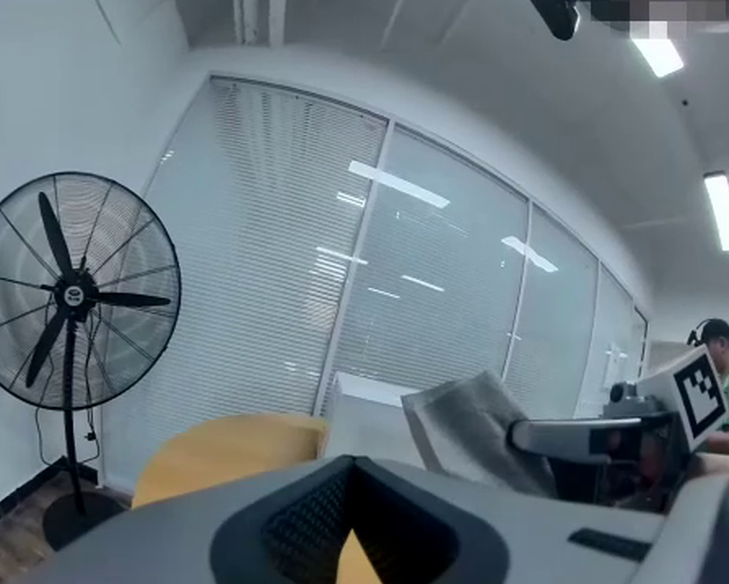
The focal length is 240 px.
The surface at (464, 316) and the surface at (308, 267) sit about 0.9 m from each other.
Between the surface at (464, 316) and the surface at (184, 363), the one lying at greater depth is the surface at (464, 316).
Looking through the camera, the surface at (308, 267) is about 1.1 m away.
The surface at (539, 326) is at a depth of 1.5 m.
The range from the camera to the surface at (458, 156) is 1.5 m.
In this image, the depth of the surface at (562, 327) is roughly 1.6 m.
